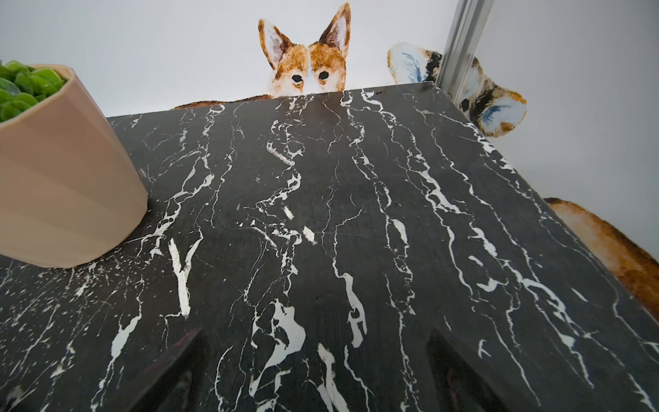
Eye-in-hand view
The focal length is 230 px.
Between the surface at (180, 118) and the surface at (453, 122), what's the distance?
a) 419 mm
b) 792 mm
a) 419 mm

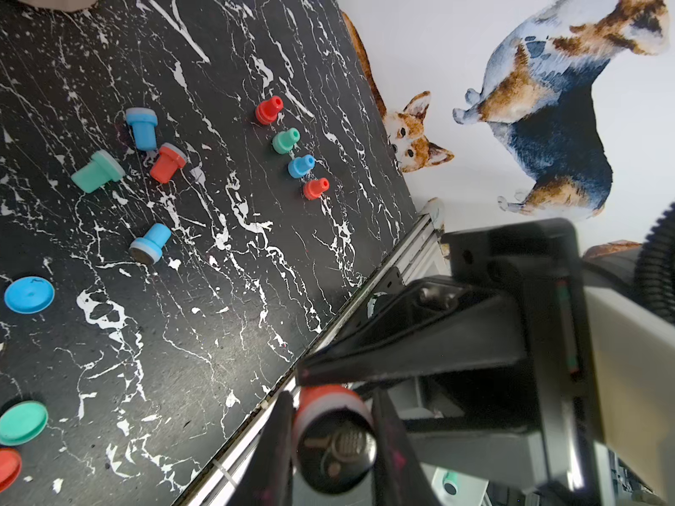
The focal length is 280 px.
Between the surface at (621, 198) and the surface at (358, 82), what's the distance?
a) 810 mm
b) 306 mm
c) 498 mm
c) 498 mm

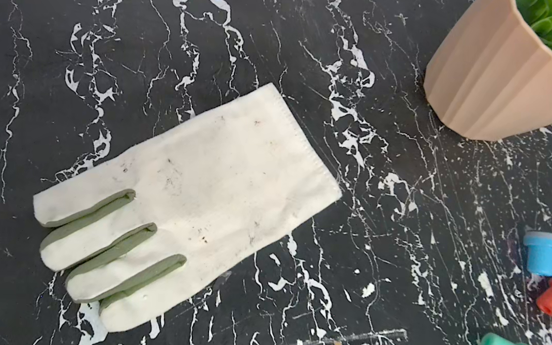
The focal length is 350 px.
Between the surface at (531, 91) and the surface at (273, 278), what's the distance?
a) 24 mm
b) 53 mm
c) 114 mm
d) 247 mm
d) 247 mm

